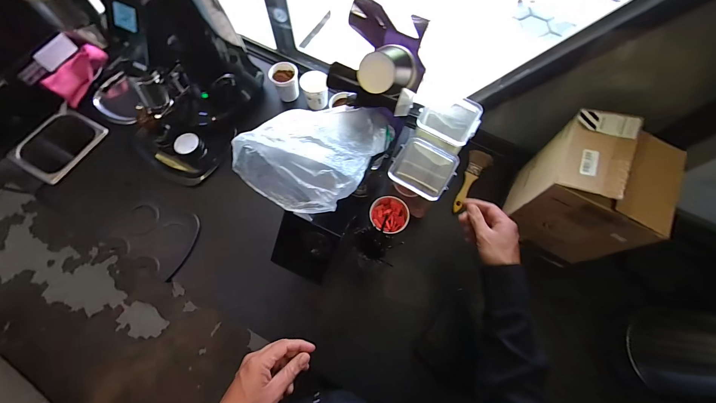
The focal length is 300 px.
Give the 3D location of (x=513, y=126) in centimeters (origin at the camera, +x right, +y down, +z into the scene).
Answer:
(38.0, -18.3, 73.3)

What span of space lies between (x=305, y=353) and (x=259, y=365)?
2.70 inches

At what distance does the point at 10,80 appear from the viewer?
0.741 meters

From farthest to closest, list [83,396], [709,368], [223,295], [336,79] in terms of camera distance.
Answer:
[83,396], [223,295], [709,368], [336,79]

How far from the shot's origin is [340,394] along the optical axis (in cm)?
49.6

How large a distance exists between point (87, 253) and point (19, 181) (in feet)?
3.676

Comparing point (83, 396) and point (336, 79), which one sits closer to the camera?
point (336, 79)

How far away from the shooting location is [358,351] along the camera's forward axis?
0.704 meters

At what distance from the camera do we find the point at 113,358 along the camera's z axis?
140.9cm

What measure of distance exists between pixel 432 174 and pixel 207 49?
23.05 inches

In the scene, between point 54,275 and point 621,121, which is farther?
point 54,275

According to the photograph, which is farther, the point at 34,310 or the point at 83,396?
the point at 34,310

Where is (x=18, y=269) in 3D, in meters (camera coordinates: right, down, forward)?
(-1.782, 0.360, 1.581)

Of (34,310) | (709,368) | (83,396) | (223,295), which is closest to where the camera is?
(709,368)

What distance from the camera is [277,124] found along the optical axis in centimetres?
36.1

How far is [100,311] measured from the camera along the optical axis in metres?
1.486

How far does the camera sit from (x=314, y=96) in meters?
0.754

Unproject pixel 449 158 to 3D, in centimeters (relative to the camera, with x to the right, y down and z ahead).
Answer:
(17.9, -8.5, 59.1)

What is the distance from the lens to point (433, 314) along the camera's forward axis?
0.637 m

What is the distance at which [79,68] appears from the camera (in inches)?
31.01

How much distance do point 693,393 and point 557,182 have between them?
1.314 feet

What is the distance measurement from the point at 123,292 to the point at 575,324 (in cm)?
186.6

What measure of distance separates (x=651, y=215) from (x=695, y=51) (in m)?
0.259
